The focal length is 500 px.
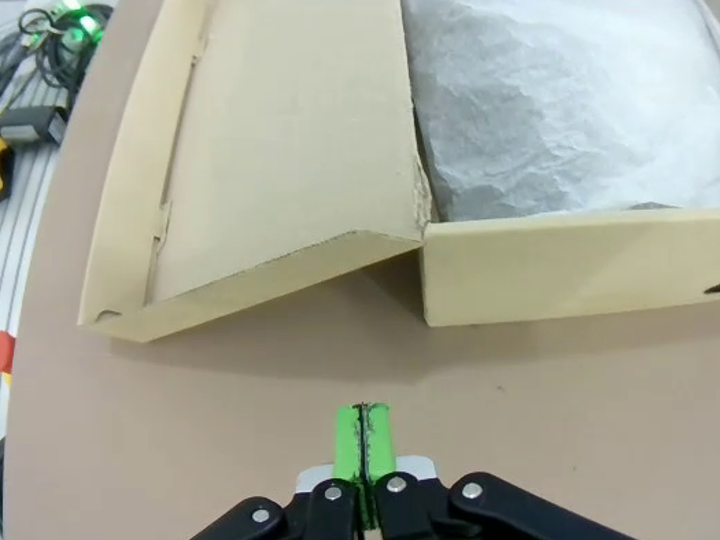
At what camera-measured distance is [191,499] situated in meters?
0.261

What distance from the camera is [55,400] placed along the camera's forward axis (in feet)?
0.972

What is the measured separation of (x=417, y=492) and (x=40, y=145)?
27.76 inches

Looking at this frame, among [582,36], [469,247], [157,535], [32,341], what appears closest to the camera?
[469,247]

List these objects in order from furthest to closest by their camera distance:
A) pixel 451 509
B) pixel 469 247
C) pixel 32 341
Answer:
1. pixel 32 341
2. pixel 469 247
3. pixel 451 509

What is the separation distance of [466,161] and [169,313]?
16.8 centimetres

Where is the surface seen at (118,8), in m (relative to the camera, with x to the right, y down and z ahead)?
(-0.267, -0.286, 0.454)

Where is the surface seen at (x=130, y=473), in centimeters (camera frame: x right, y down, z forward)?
(-14.2, 12.7, 27.1)

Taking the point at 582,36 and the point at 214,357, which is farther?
the point at 214,357

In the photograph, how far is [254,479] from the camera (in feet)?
0.857

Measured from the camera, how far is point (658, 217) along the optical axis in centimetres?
15.6

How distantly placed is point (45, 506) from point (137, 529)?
3.18 inches

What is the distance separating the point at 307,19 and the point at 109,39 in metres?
0.296

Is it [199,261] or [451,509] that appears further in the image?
[199,261]

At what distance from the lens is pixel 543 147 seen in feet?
0.699

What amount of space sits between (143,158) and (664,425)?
0.378 meters

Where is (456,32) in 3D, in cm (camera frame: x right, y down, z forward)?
(5.4, -13.5, 25.9)

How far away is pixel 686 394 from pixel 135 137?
0.396 metres

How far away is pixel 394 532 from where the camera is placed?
3.36 inches

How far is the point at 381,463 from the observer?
111 millimetres

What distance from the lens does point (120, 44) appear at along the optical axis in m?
0.427

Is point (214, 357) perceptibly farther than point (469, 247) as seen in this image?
Yes

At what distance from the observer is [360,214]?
0.194 m
